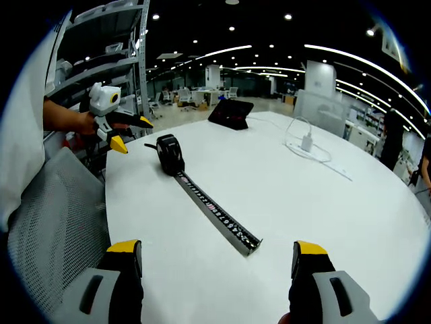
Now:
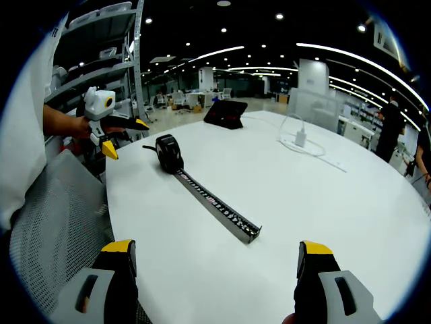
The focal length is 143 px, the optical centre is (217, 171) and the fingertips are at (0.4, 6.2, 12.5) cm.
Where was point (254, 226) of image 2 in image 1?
[255, 238]
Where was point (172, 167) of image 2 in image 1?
[173, 168]
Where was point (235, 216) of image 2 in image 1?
[235, 226]
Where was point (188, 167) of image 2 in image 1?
[189, 169]
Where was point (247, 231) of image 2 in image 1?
[247, 243]
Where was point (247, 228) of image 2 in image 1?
[247, 240]
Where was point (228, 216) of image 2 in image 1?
[228, 225]
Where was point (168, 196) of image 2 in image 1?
[167, 198]
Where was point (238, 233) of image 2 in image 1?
[238, 245]
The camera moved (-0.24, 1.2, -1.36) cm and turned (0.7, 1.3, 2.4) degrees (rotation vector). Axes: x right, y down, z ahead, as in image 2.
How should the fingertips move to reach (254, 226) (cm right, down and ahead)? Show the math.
Same point in image 1: (255, 238)
Lens distortion: too large to triangulate
Depth ≈ 19.5 cm
Right of the camera ≈ 5.5 cm
Down from the camera ≈ 8.1 cm
Offset = (right, down, depth) - fingertips = (5.5, 8.1, 19.5) - (0.4, 6.2, 12.5) = (5.1, 1.9, 7.0) cm
Between the fingers? no
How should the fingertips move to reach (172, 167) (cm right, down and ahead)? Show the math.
Same point in image 1: (173, 168)
Lens distortion: small
Corrected for the turn = (173, 168) rotated by (-0.7, -1.3, -2.4) degrees = (169, 172)
Shift in y = 172 - 167 = 5 px, too small to triangulate
Depth ≈ 33.0 cm
Right of the camera ≈ -10.8 cm
Down from the camera ≈ -1.1 cm
Offset = (right, down, depth) - fingertips = (-10.8, -1.1, 33.0) - (0.4, 6.2, 12.5) = (-11.2, -7.3, 20.5) cm
Between the fingers? no
